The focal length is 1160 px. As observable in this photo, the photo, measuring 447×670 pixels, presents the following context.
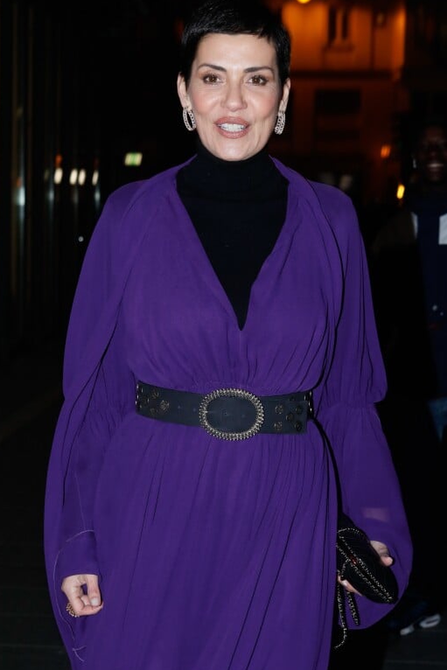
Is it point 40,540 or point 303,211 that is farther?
point 40,540

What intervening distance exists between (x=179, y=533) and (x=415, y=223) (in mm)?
2480

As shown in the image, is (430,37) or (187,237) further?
(430,37)

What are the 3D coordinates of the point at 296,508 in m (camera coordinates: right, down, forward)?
(0.15, 0.35, 2.33)

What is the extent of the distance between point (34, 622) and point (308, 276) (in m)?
2.73

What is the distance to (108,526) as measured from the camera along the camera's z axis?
238 cm

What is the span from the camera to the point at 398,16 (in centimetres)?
5051

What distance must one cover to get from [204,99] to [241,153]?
137 millimetres

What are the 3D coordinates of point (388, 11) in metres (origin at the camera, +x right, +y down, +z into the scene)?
(7.24, -14.15, 50.89)

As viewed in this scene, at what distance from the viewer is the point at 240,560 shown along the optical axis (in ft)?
7.54

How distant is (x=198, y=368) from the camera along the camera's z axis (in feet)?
7.59

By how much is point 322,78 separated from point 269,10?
163 feet

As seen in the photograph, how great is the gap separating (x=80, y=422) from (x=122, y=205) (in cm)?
46

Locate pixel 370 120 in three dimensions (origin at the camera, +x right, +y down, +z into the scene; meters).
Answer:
(6.25, -9.14, 49.46)

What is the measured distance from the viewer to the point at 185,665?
7.51ft

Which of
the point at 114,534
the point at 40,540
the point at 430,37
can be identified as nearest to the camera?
the point at 114,534

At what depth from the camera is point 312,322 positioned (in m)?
2.34

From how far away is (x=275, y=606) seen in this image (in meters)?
2.29

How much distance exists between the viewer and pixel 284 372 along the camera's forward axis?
7.62 feet

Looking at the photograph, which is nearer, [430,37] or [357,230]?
[357,230]

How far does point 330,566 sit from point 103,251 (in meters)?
0.80

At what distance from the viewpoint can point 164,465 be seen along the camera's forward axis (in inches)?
91.2

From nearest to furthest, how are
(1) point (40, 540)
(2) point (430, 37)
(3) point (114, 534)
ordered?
(3) point (114, 534), (1) point (40, 540), (2) point (430, 37)
